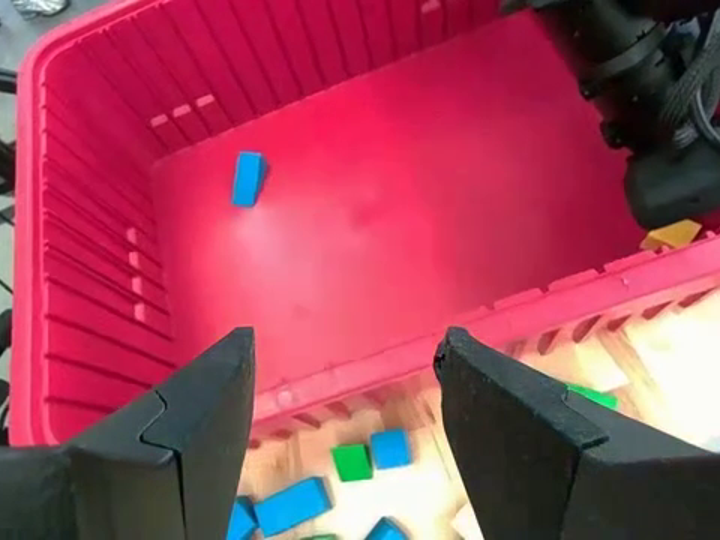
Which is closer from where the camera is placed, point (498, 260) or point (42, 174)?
point (42, 174)

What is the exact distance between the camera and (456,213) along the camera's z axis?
526mm

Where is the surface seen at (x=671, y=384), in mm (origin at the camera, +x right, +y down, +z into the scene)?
(264, 98, 443)

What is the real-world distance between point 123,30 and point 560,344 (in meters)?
0.517

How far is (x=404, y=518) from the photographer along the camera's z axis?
0.431m

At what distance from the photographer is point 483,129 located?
558mm

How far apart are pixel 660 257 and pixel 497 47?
0.405 m

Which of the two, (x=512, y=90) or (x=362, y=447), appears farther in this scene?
(x=512, y=90)

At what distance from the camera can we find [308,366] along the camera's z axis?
491 millimetres

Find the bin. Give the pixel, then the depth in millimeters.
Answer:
[327,257], 535 millimeters

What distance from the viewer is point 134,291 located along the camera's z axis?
480mm

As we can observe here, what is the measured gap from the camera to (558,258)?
48.8 centimetres

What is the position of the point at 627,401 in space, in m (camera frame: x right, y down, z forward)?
(0.228, 0.113, 0.443)

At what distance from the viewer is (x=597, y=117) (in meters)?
0.538

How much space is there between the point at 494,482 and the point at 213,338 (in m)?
0.476

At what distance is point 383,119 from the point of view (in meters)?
0.587

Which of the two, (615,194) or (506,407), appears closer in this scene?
(506,407)

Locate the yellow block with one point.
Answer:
(669, 237)

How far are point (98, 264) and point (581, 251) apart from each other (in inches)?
18.02
